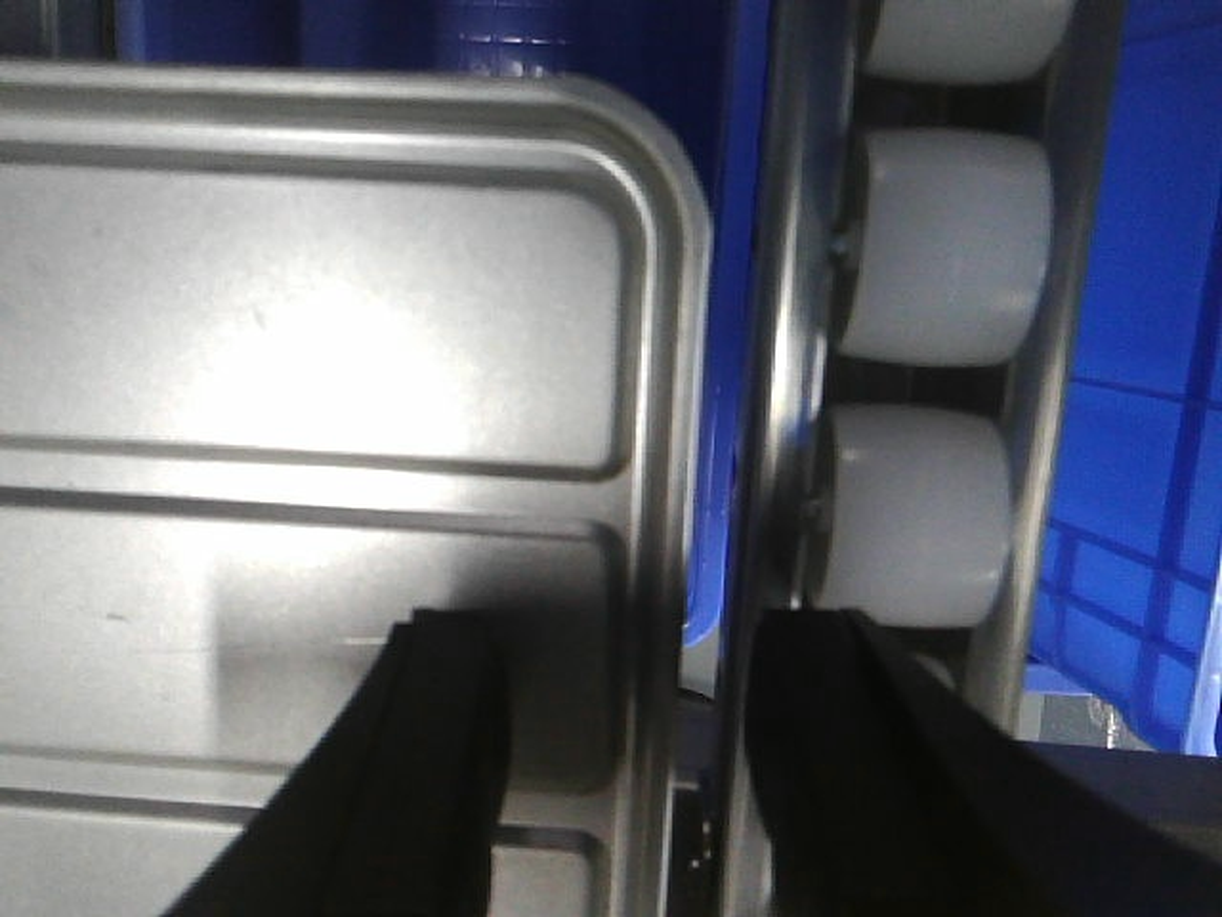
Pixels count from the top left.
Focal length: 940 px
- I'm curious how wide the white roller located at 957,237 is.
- Approximately 2.3 cm
